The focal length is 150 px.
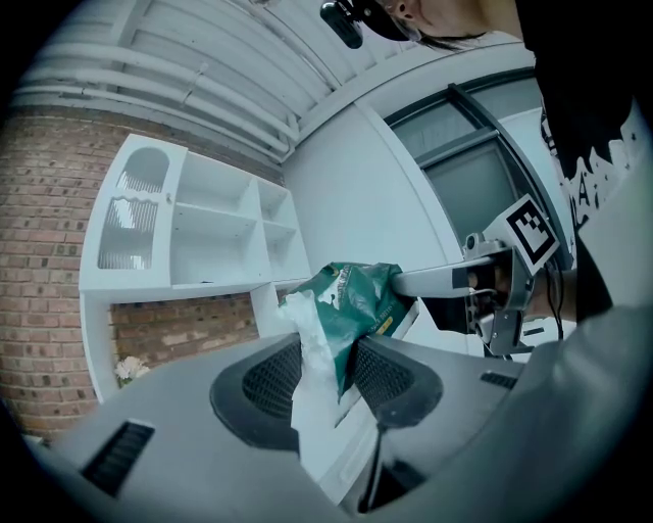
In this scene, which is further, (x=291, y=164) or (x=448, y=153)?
(x=291, y=164)

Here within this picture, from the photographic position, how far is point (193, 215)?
0.512 metres

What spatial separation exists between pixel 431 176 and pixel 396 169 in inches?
15.55

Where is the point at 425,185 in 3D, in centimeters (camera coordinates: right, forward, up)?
(62.6, 81.6, 47.2)

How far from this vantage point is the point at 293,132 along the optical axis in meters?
1.129

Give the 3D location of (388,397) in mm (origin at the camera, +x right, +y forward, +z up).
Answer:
(36, 68, -80)

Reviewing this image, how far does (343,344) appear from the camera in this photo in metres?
0.099

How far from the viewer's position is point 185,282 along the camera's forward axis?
1.825 feet

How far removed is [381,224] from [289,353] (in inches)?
40.16

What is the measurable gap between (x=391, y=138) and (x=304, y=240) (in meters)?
1.087

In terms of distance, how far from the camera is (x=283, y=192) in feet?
3.308

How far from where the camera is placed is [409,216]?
2.897ft

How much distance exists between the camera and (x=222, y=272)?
0.724 meters

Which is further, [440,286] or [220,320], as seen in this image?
[220,320]

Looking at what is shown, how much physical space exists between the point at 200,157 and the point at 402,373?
0.977 meters

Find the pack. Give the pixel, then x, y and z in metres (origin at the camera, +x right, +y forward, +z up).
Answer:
[351,301], at (0.019, 0.112, -0.031)

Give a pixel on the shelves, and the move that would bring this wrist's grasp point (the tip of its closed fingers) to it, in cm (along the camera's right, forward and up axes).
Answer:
[199,230], offset (-62.5, 50.9, 19.9)

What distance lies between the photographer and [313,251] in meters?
1.287

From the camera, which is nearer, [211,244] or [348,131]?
[211,244]
